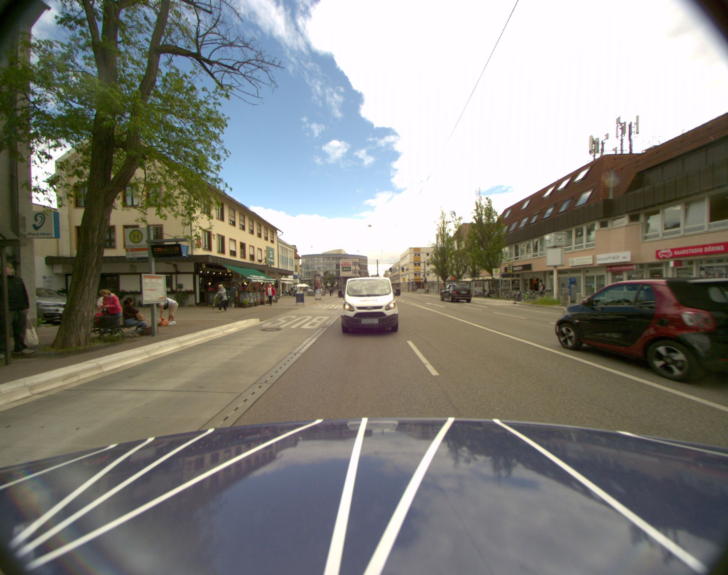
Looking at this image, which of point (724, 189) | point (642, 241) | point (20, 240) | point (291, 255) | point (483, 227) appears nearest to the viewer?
point (20, 240)

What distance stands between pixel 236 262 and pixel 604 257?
102ft

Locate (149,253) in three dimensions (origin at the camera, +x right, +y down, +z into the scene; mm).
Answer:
(-6491, -1101, 7687)

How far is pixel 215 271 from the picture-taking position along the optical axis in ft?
69.8

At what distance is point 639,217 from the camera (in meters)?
19.9

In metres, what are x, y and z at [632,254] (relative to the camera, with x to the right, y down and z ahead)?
(21.02, -2.84, 20.08)

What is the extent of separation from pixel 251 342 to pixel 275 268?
23.5 metres

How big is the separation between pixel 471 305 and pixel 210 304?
2020 cm

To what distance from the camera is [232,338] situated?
8.51m

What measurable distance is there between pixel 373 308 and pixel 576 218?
26194mm

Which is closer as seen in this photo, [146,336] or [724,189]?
[146,336]

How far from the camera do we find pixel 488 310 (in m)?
16.1

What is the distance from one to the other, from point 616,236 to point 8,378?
32.3 m

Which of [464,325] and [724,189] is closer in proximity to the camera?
[464,325]

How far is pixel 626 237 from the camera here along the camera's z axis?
20.3 metres

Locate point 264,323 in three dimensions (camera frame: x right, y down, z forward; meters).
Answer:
(-4.81, 1.55, 12.20)

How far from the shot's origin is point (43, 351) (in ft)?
21.1

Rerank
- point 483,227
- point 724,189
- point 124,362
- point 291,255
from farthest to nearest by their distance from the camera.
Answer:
1. point 291,255
2. point 483,227
3. point 724,189
4. point 124,362

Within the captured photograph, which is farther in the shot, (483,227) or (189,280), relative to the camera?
(483,227)

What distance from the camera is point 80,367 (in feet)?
16.9

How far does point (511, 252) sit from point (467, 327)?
3180 centimetres

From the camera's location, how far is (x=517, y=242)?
111 ft

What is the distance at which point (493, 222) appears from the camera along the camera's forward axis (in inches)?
1178
